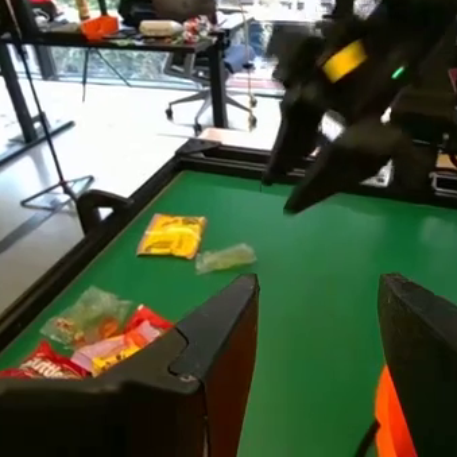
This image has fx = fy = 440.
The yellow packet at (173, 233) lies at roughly 0.55 m from the camera.
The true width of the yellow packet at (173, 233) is 0.07 m.
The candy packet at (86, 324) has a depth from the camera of 0.43 m.
